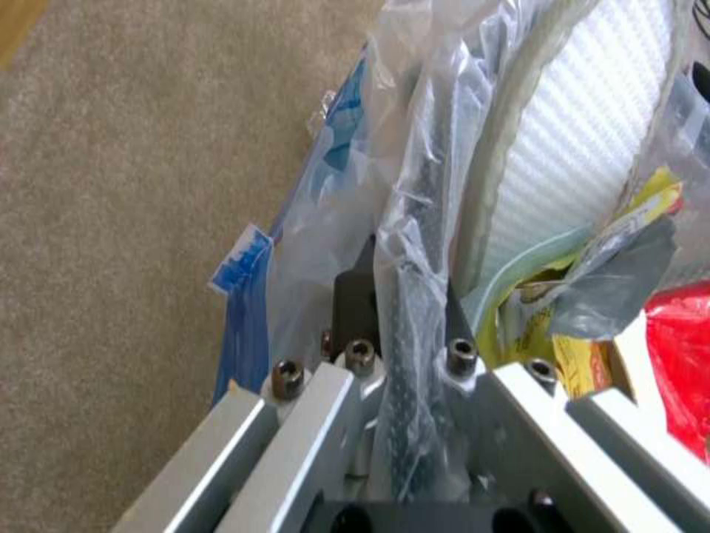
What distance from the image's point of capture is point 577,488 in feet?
0.215

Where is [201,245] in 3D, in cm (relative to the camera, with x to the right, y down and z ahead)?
(-18.2, -2.1, 43.0)

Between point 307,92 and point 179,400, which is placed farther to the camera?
point 307,92

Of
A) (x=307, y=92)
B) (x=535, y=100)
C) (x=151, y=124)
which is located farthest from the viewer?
(x=307, y=92)

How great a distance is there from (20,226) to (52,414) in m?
0.145

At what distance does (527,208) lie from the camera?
13.5cm

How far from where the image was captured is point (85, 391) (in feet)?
1.156

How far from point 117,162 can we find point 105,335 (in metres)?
0.149

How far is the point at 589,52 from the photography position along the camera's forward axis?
4.60 inches

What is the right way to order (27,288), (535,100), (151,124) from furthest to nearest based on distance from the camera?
(151,124) > (27,288) > (535,100)

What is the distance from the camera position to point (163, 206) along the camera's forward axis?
16.54 inches

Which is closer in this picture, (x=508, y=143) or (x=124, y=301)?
(x=508, y=143)

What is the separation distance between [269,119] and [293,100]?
0.048m

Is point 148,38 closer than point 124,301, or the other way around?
point 124,301

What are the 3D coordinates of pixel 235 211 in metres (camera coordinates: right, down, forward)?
(-0.150, -0.055, 0.456)

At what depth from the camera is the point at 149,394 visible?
1.232 ft

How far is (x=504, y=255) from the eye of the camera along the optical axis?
0.459 ft

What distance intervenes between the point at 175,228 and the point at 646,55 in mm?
431

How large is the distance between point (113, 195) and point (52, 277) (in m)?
0.086

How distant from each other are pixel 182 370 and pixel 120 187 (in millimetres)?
171

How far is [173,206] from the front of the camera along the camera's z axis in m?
0.425

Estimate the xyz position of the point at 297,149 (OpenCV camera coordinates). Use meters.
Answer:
(-0.080, -0.128, 0.513)

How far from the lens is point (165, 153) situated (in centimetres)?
43.4
